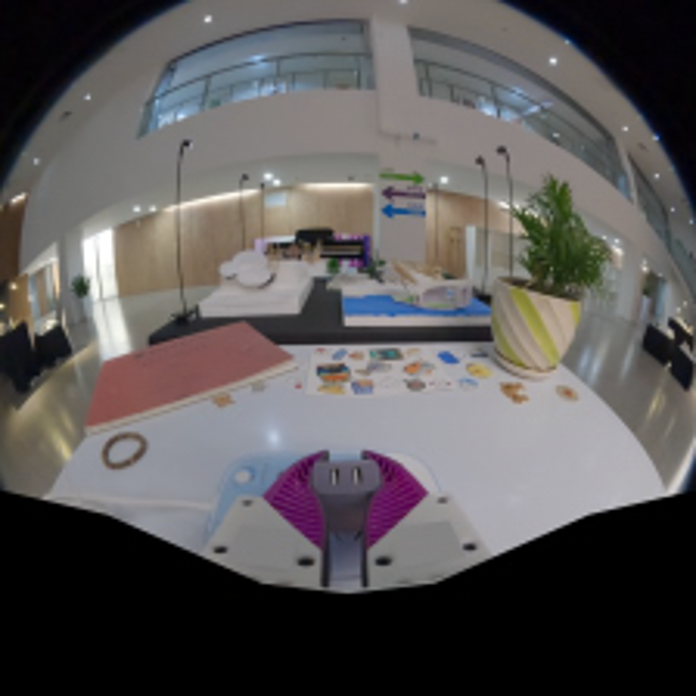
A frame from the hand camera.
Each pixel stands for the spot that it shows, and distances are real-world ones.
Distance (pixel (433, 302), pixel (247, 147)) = 3.71 meters.
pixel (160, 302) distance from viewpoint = 4.28 meters.
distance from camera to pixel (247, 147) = 2.78 meters.
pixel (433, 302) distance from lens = 0.73 meters.
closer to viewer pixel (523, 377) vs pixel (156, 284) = Pixel (523, 377).
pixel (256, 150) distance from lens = 2.83 meters.
